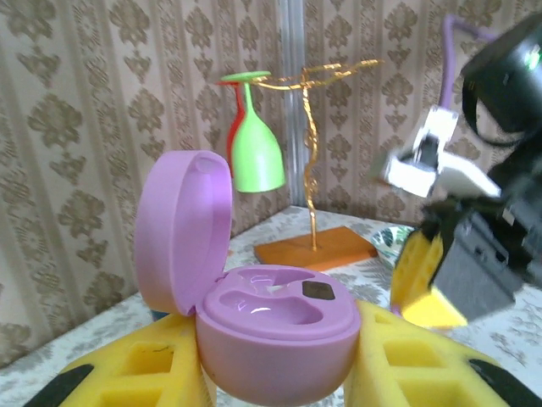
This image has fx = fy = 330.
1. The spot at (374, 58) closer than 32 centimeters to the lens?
no
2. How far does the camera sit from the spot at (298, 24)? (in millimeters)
803 millimeters
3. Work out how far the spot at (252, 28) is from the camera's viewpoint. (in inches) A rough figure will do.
29 inches
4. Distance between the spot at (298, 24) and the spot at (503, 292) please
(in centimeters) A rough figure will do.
78 centimeters
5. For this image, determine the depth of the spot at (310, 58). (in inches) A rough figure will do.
32 inches
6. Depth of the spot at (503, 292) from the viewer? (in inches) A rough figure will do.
8 inches
